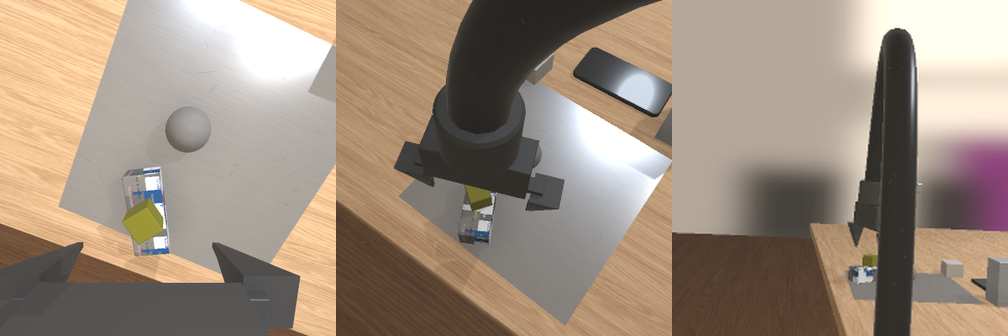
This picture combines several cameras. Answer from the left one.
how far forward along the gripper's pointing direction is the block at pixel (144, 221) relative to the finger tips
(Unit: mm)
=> 9 mm in the pointing direction.
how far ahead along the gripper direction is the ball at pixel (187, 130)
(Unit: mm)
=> Approx. 20 mm.
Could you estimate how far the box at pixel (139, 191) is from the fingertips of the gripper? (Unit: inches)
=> It measures 1.9 in.
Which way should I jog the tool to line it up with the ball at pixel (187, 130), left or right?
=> Right.
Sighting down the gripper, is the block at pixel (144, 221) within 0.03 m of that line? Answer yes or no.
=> Yes.
